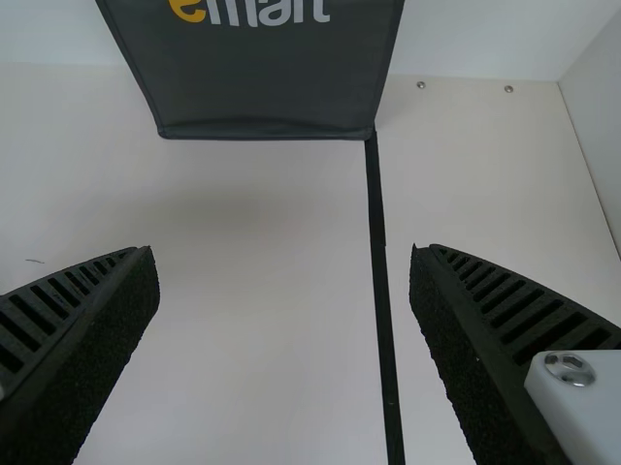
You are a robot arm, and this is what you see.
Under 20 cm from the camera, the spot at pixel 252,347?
No.
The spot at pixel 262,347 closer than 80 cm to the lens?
Yes.
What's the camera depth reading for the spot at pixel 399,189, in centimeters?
51
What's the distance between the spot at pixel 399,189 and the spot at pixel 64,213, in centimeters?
43
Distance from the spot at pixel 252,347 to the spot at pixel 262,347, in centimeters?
1
